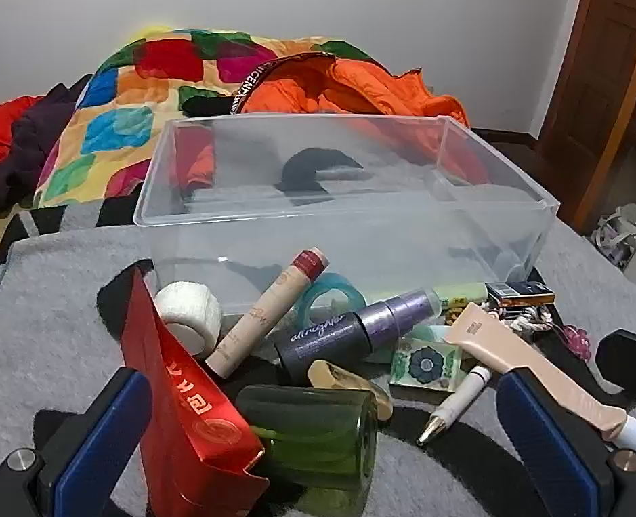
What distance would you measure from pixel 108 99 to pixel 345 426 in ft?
2.549

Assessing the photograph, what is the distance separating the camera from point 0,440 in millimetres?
150

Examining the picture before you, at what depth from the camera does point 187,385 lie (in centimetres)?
14.6

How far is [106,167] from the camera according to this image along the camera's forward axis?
55.3 centimetres

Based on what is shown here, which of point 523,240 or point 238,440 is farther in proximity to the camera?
point 523,240

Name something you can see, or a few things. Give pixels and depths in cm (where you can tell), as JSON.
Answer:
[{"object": "red box", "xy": [189, 426], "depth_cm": 12.6}, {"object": "clear plastic bin", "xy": [164, 195]}, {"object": "patchwork quilt", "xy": [135, 101], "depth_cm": 69.3}, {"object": "green glass", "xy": [320, 444]}]

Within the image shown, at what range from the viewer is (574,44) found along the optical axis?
1.827m

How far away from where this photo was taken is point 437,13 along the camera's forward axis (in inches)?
67.22

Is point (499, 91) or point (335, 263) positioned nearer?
point (335, 263)

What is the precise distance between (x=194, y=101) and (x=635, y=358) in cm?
73.8

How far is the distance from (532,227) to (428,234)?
0.264 feet

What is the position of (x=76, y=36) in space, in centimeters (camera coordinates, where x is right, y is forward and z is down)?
(-100.4, 132.7, -90.8)

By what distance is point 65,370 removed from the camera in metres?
0.193

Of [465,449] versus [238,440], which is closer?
[238,440]

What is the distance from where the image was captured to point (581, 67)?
182.0 centimetres

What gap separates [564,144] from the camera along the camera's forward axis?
6.753 feet

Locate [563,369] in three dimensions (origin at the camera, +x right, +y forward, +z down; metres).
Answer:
(0.154, 0.223, 0.071)

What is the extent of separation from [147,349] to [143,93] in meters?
0.700
